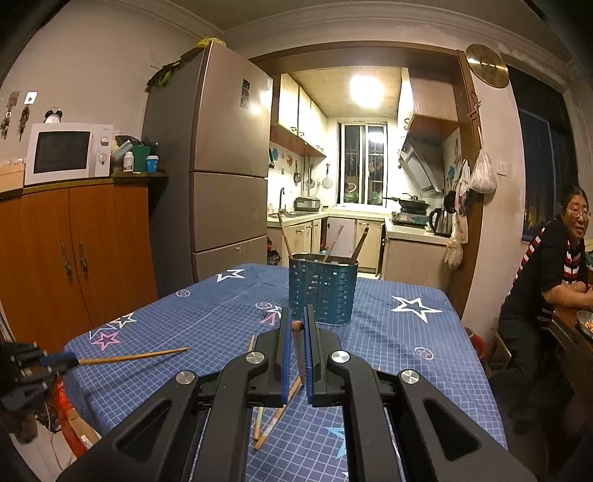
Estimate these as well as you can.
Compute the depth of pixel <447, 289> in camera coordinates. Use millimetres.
1394 mm
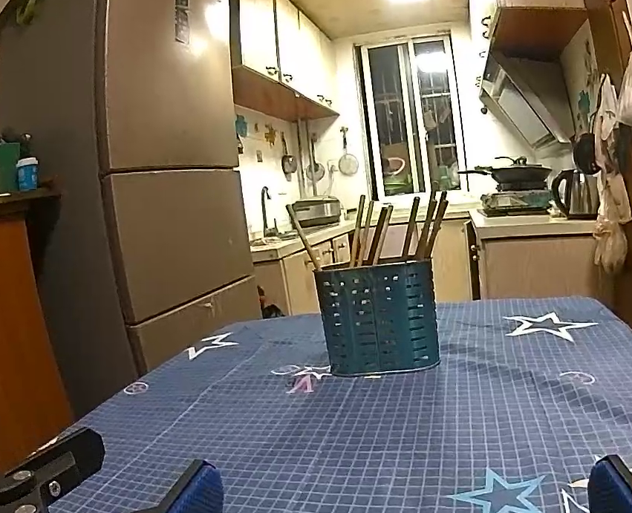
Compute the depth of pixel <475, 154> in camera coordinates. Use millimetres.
3419 mm
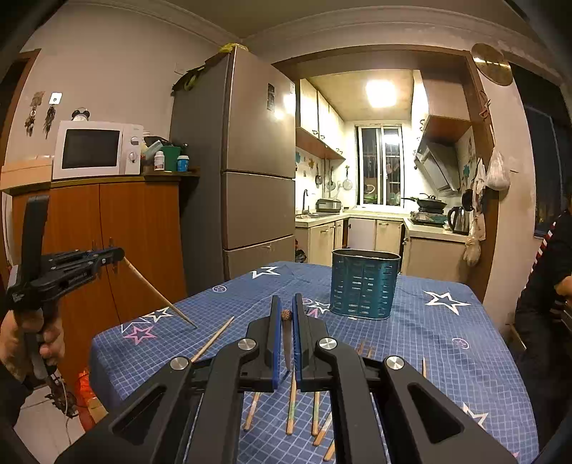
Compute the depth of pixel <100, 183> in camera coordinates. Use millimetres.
614 mm
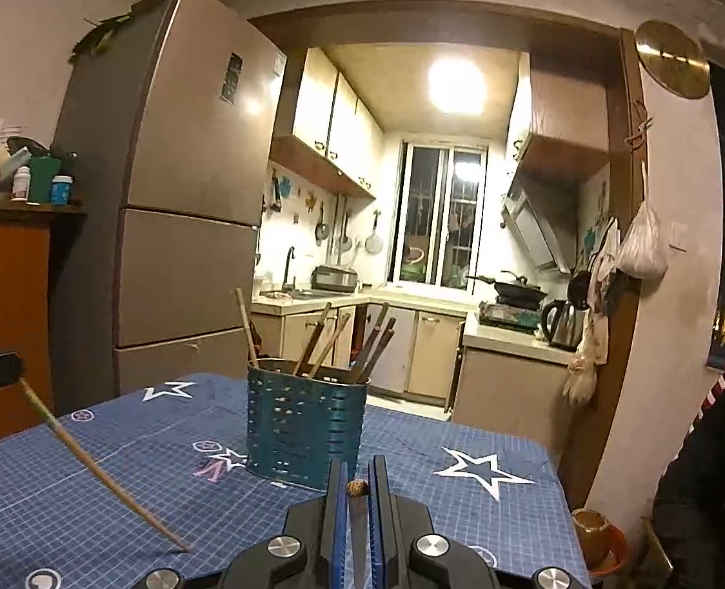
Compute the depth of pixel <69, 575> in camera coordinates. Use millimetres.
202 mm
